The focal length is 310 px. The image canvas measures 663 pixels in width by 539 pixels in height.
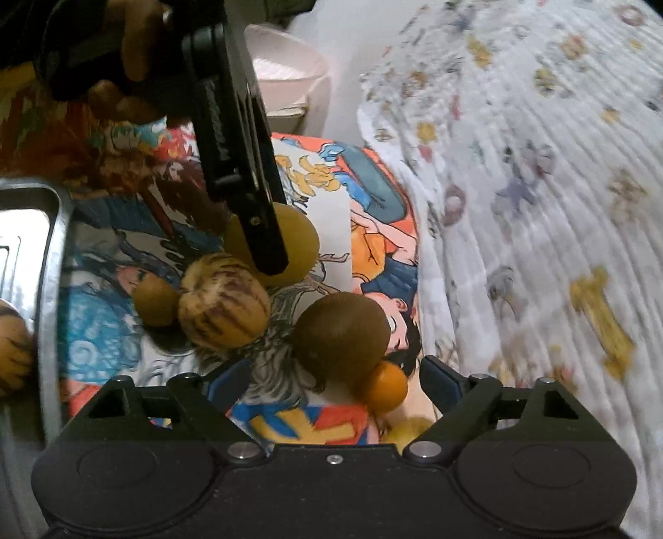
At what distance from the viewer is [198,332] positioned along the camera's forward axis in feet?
0.473

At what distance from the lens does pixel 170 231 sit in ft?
0.627

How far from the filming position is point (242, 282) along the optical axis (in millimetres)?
151

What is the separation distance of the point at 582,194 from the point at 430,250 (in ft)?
0.483

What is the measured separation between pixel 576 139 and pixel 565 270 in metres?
0.100

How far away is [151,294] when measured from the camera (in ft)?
0.494

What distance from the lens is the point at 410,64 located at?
35.3 cm

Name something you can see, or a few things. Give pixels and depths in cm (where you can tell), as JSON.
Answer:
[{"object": "metal tray", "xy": [52, 248]}, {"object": "printed quilt", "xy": [517, 207], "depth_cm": 20.5}, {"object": "kiwi", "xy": [340, 336], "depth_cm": 17.5}, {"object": "yellow fruit", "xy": [289, 245]}, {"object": "white bowl", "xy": [286, 70], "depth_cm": 85.8}, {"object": "striped fruit", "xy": [13, 344]}]

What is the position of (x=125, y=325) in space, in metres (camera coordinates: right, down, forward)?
(-0.124, 0.023, 0.152)

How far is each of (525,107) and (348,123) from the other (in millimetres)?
442

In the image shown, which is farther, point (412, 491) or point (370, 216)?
point (370, 216)

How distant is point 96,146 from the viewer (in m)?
0.180

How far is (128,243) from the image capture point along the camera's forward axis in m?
0.170

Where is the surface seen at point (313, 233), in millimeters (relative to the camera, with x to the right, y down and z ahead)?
(-14, -34, 194)

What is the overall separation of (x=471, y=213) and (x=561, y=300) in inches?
4.53

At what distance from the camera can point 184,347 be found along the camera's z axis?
165 millimetres

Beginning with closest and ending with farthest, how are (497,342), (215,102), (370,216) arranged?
(215,102) < (497,342) < (370,216)

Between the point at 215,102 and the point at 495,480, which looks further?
the point at 215,102
